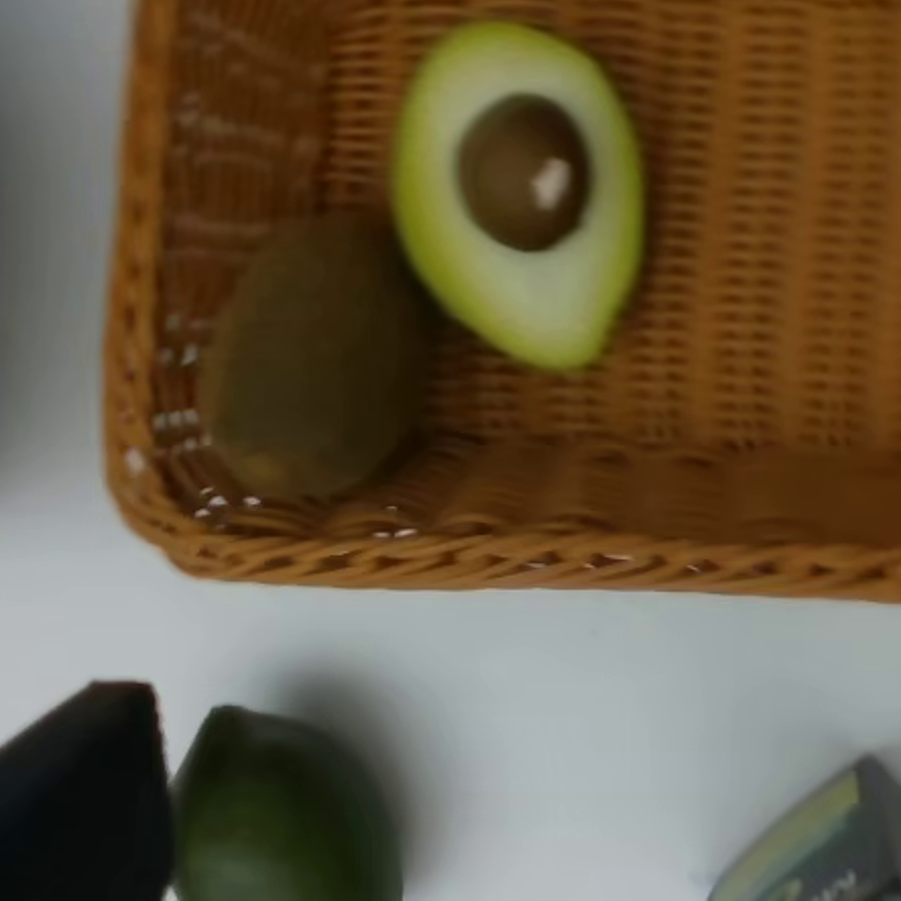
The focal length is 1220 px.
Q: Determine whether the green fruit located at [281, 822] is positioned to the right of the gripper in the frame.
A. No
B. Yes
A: A
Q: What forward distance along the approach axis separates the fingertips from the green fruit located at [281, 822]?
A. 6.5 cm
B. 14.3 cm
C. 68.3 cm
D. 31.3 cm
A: B
